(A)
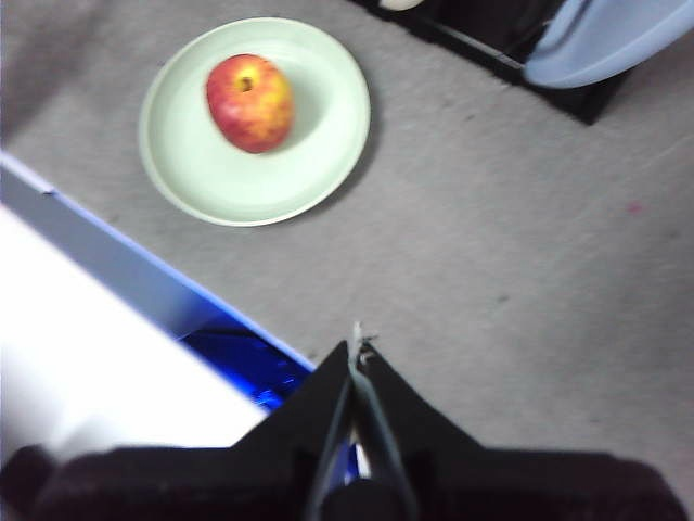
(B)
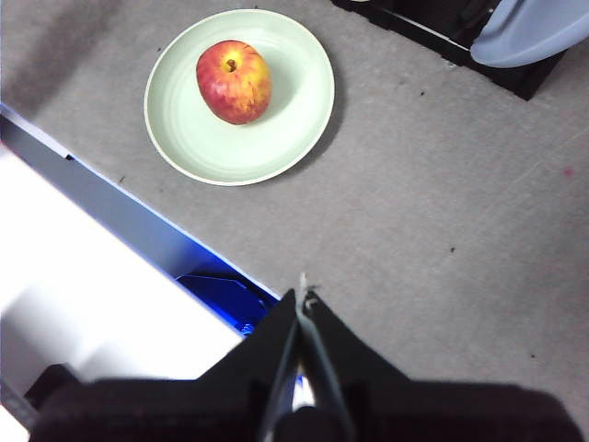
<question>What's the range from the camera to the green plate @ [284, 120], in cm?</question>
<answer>about 43.7cm</answer>
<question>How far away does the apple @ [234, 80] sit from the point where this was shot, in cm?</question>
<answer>about 38.2cm</answer>
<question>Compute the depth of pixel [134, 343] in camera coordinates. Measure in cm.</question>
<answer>about 39.6cm</answer>
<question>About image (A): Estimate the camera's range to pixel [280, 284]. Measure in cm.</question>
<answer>about 41.5cm</answer>
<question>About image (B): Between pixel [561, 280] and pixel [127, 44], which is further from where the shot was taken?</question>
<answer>pixel [127, 44]</answer>
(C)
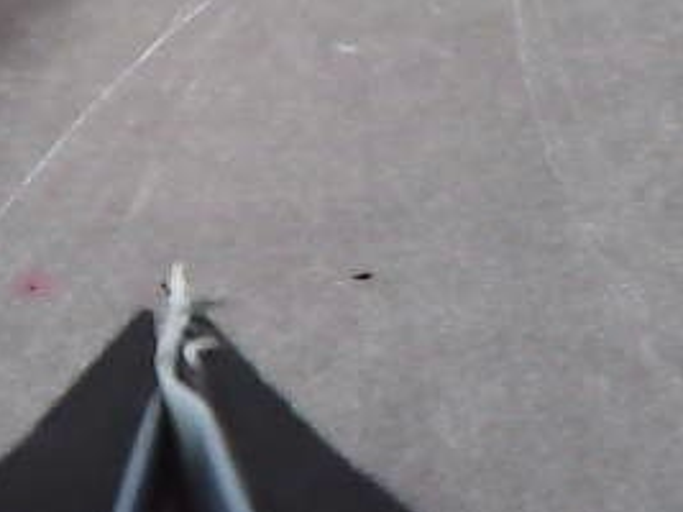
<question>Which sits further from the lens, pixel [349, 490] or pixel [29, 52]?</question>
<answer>pixel [29, 52]</answer>
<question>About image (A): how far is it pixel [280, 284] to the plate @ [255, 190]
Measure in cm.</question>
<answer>about 8.7cm</answer>
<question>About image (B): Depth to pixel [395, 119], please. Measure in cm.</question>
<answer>about 43.0cm</answer>
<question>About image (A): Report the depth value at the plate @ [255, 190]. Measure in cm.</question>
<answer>about 43.0cm</answer>
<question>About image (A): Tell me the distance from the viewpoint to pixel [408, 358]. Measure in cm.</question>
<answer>about 39.4cm</answer>
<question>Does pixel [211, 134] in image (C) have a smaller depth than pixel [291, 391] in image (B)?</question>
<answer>nope</answer>
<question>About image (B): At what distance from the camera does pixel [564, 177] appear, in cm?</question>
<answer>about 39.7cm</answer>
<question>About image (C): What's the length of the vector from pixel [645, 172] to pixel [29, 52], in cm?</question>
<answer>about 21.1cm</answer>
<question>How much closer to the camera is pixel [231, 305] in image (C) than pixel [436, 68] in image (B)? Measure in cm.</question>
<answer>13.1cm</answer>
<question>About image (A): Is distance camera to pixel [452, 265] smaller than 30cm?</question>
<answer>nope</answer>
